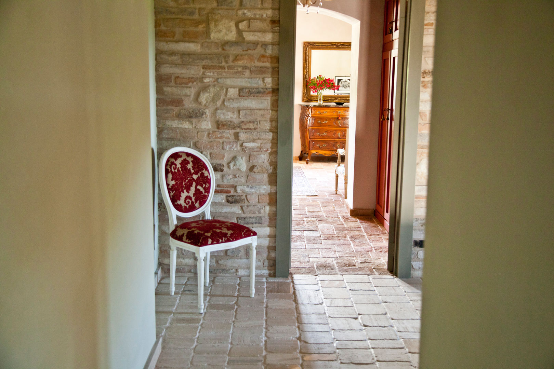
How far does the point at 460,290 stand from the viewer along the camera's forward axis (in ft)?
3.57

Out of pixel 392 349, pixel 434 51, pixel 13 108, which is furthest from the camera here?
pixel 392 349

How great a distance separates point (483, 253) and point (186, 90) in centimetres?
298

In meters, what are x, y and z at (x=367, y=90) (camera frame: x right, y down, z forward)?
(1.02, -1.07, 5.38)

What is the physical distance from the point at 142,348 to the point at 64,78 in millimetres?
1501

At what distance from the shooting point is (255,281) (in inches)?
147

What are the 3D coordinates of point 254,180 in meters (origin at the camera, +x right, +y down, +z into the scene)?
(-0.18, -0.03, 3.71)

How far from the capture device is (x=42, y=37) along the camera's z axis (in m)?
1.16

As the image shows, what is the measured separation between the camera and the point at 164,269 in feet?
12.5

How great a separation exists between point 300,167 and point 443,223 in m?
7.82

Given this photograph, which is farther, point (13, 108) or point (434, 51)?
point (434, 51)

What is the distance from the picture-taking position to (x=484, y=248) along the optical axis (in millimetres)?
982

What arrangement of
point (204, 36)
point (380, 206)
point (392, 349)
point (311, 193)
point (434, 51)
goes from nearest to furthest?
point (434, 51)
point (392, 349)
point (204, 36)
point (380, 206)
point (311, 193)

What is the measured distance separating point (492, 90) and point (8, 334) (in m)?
1.11

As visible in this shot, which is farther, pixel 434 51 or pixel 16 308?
pixel 434 51

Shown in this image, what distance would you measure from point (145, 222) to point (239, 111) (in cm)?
150

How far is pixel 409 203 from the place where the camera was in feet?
12.3

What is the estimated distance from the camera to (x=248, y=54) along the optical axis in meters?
3.56

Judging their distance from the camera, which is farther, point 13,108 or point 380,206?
point 380,206

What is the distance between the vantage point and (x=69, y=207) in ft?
4.39

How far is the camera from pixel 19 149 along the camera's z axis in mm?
1034

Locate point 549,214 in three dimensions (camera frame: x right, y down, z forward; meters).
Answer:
(0.45, 0.05, 0.78)

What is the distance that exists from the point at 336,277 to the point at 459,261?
9.17 ft
